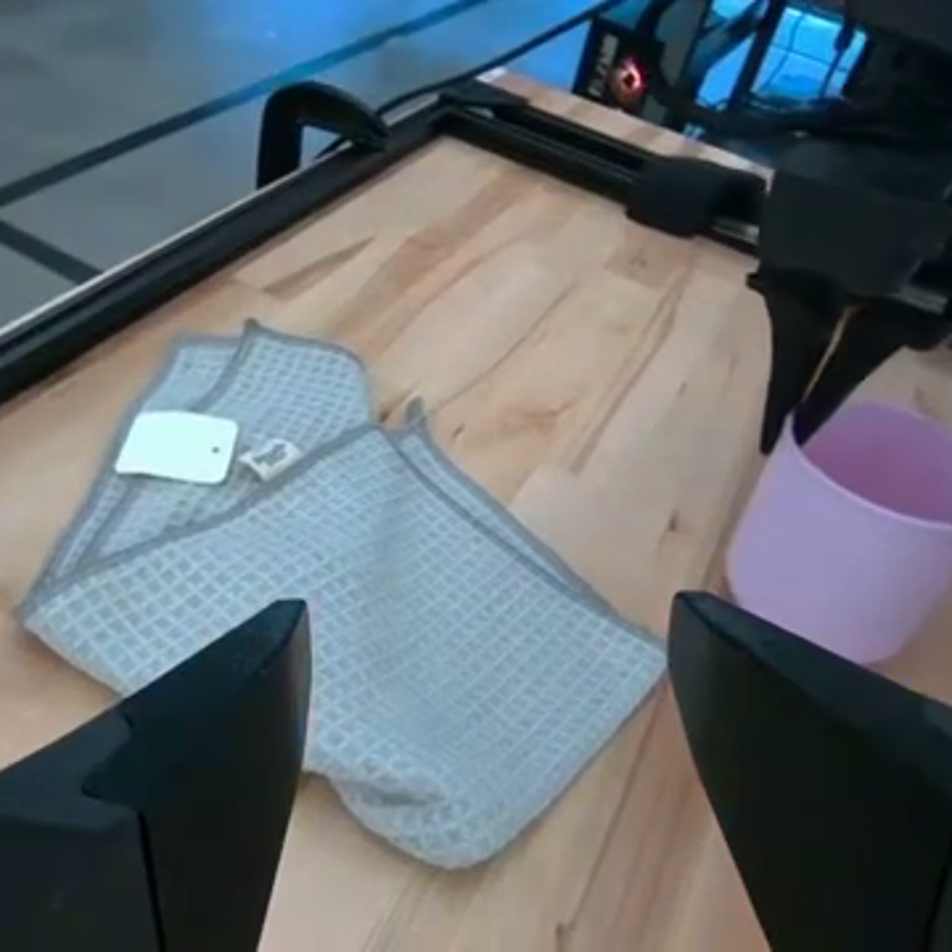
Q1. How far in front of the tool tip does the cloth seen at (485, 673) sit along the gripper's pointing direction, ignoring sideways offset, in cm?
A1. Roughly 19.6 centimetres.

